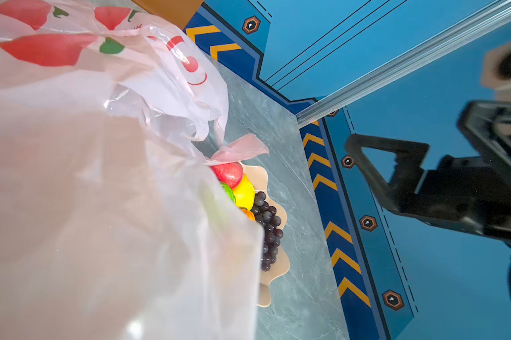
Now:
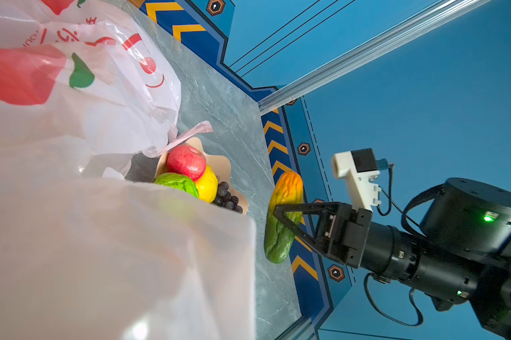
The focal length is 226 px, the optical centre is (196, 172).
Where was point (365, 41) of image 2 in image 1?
[416, 44]
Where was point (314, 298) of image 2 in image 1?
[366, 328]
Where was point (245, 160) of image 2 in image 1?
[283, 172]
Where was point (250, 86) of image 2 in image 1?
[287, 99]
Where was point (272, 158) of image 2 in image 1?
[312, 171]
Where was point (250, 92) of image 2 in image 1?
[288, 105]
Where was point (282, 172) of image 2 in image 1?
[324, 185]
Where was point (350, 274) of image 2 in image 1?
[410, 303]
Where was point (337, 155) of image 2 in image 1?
moved
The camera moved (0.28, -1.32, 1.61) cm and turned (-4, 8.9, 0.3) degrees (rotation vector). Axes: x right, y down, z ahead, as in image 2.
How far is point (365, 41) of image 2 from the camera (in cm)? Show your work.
In image 1: (416, 44)
Lens distortion: small, but non-square pixels can throw off triangulation
Depth by eye ≈ 70.0 cm
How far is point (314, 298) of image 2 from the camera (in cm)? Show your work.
In image 1: (366, 328)
Lens distortion: small, but non-square pixels can throw off triangulation
Depth by eye ≈ 72.9 cm
